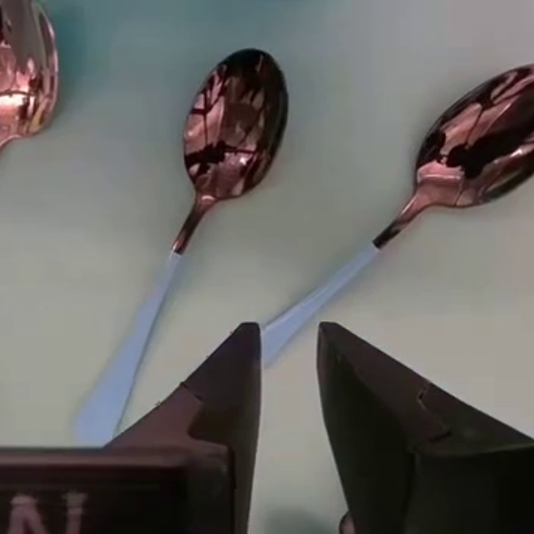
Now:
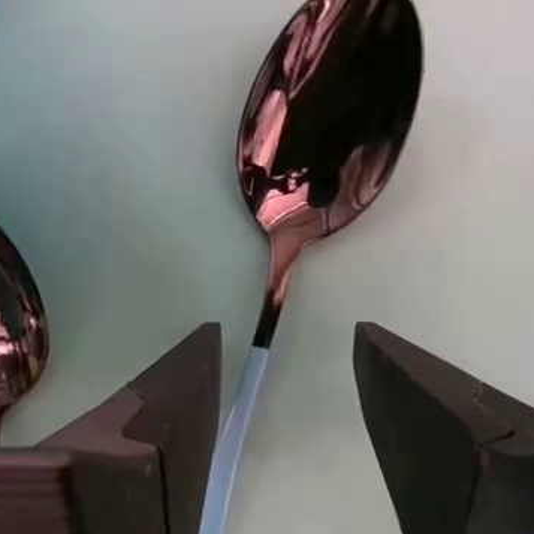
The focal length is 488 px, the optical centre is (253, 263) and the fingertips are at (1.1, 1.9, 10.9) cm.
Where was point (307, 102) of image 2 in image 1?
[489, 122]
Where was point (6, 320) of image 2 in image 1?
[260, 142]
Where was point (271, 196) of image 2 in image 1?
[433, 162]
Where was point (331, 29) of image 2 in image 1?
[526, 88]
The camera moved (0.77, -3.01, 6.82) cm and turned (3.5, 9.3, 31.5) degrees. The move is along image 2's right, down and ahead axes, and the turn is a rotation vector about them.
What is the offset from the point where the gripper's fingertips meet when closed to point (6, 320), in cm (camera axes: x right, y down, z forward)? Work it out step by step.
Match in image 1: (260, 142)
Lens distortion: small
Without the rotation = (260, 142) rotated by (-3.5, -9.3, -31.5) degrees = (127, 205)
Shift in x = 127 − 6 = 121 px
Pixels from centre = 127 − 253 = -126 px
Depth = (focal length × move right − pixels from centre × move ahead) ÷ shift = (488 × 0.77 − (-126) × 6.82) ÷ 121 = (375.76 − (-859.32)) ÷ 121 = 1235.08 ÷ 121 = 10.2 cm
Right of the camera = (x − centre x) × depth ÷ focal length = (6 − 253) × 10.2 ÷ 488 = -5.2 cm
Down from the camera = (y − centre y) × depth ÷ focal length = (320 − 263) × 10.2 ÷ 488 = 1.2 cm
Offset = (right, down, depth) − fingertips = (-5.2, 1.2, 10.2) − (1.1, 1.9, 10.9) = (-6.3, -0.7, -0.7) cm
Would the fingertips close on that exact spot? no
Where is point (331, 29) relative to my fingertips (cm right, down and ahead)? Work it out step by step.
Match in image 1: (526, 88)
Lens distortion: small, but the parallax is too slight for a reliable depth
Depth by eye ≈ 9.2 cm
Right of the camera = (x − centre x) × depth ÷ focal length = (331 − 253) × 9.2 ÷ 488 = 1.5 cm
Down from the camera = (y − centre y) × depth ÷ focal length = (29 − 263) × 9.2 ÷ 488 = -4.4 cm
Offset = (right, down, depth) − fingertips = (1.5, -4.4, 9.2) − (1.1, 1.9, 10.9) = (0.4, -6.3, -1.7) cm
Would the fingertips close on that exact spot? no
